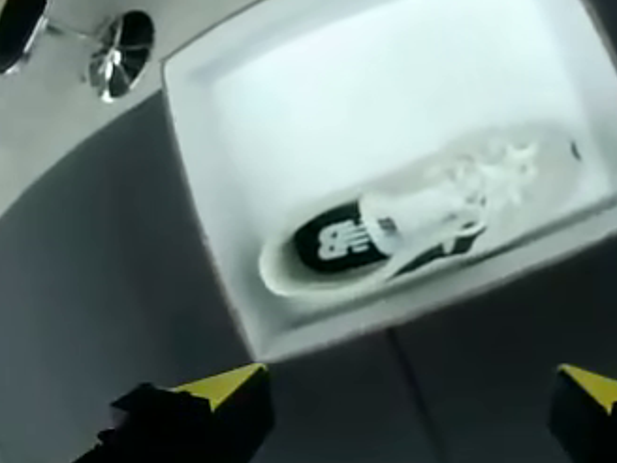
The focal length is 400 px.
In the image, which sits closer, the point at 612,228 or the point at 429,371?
the point at 612,228

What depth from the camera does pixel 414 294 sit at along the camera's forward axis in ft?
1.033

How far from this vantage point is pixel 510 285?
36.0 centimetres

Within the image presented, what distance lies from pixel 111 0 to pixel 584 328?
198.4 centimetres

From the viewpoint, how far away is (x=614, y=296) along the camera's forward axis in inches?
12.83

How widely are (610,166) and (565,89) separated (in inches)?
3.69

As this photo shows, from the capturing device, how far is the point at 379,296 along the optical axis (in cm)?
37.6

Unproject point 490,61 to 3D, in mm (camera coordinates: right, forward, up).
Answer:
(175, 344, 174)

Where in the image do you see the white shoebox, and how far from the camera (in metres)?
[307,42], 0.395 metres

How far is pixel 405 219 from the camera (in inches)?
11.94

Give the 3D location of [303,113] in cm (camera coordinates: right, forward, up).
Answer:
(-0.8, 40.2, 12.1)

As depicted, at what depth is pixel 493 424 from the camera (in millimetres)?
376

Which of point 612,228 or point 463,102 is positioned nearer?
point 612,228

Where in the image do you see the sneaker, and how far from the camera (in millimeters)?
[426,215], 300 millimeters

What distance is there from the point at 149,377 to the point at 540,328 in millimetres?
500

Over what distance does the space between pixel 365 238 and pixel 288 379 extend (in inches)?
7.85

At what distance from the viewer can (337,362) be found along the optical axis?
1.375 ft

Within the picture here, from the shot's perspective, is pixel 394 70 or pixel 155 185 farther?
pixel 155 185

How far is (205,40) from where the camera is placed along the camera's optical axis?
336 mm
